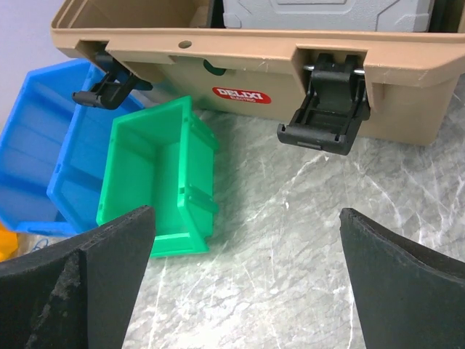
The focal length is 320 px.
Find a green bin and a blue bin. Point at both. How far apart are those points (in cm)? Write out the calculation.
Green bin: at (163, 145), depth ~ 46.7 cm
Blue bin: at (39, 149), depth ~ 48.4 cm
Gap across the image ~ 19.8 cm
Depth gap = 48.4 - 46.7 = 1.7 cm
Total distance = sqrt(gap across the image**2 + depth gap**2) = sqrt(19.8**2 + 1.7**2) = 19.9 cm
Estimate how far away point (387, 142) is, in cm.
35.2
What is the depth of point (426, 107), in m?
0.26
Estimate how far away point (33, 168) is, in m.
0.47
